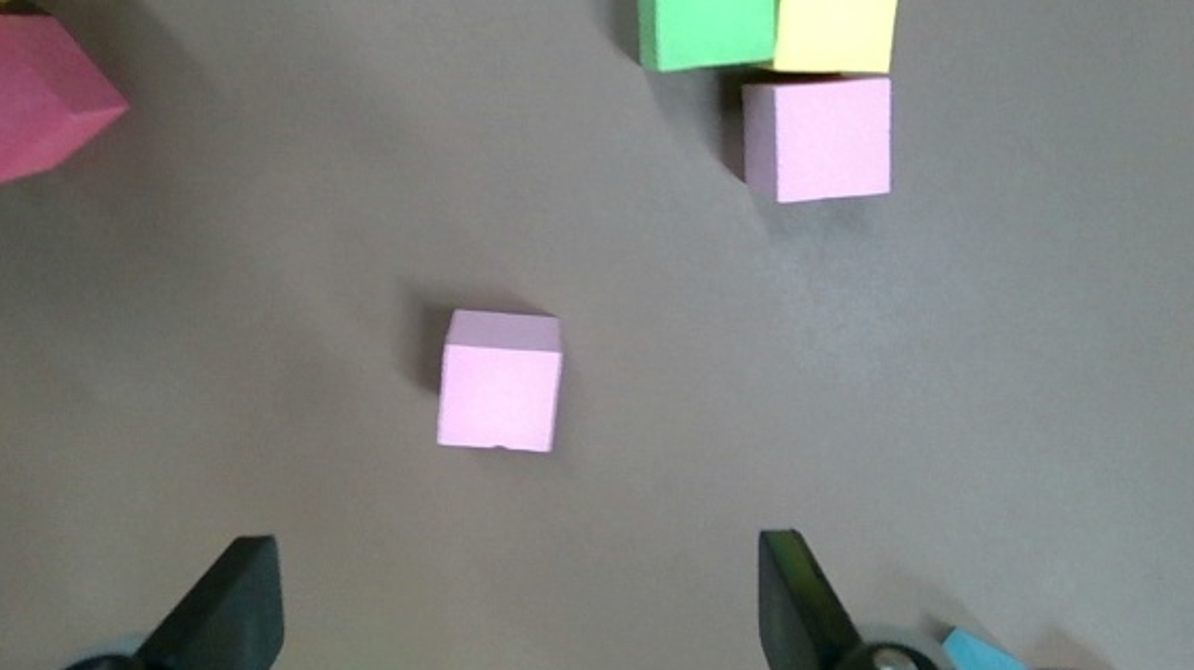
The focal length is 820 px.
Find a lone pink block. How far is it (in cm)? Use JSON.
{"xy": [499, 381], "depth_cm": 43.8}
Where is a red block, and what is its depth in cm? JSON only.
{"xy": [11, 97], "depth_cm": 38.7}
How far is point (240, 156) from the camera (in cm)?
45.9
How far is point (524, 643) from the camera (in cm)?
54.7
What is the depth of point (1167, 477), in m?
0.546
